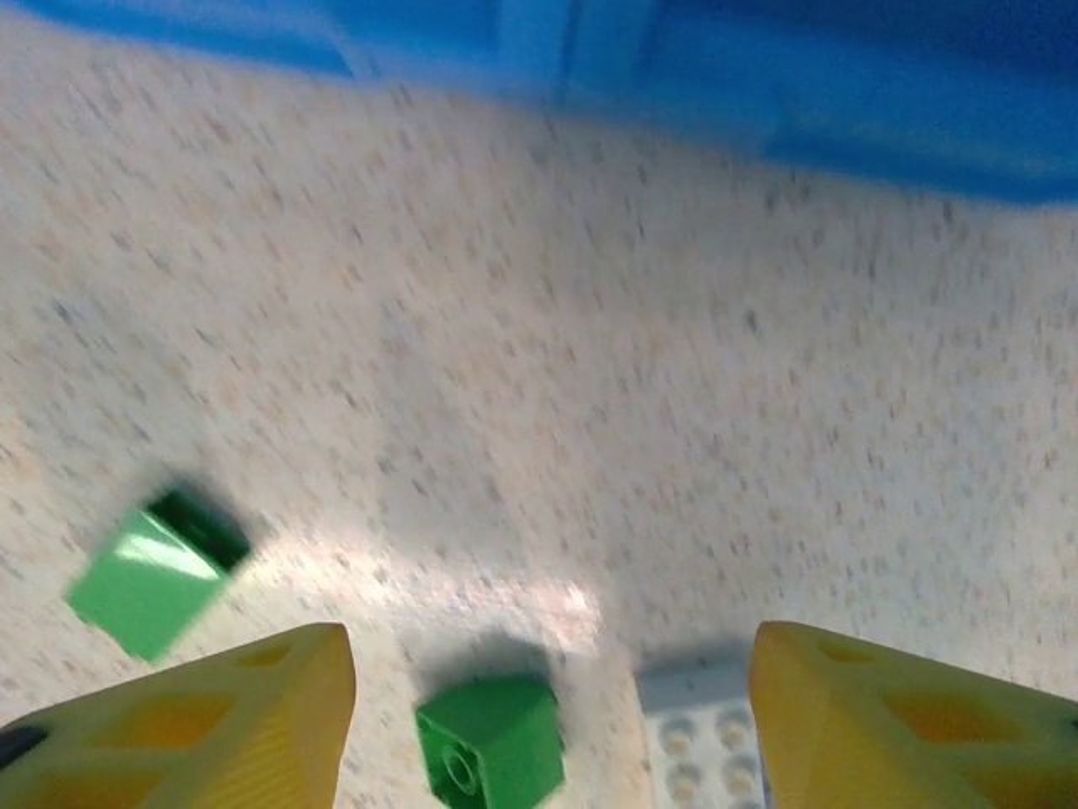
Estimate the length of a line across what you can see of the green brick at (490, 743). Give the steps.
Actual size ≈ 4.1 cm
Edges: (423, 750), (562, 736)
Size in pixels = sqrt((562 - 423)^2 + (750 - 736)^2) = 140 px
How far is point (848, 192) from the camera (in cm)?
17.4
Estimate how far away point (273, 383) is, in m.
0.18
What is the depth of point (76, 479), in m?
0.19
